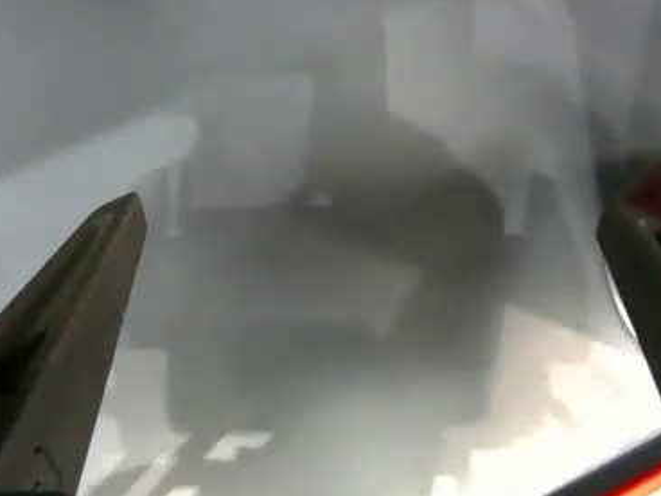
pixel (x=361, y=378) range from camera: 148 millimeters
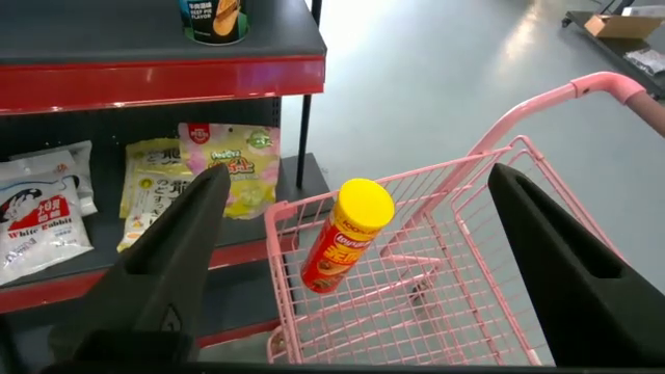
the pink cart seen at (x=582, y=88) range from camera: 524 millimeters
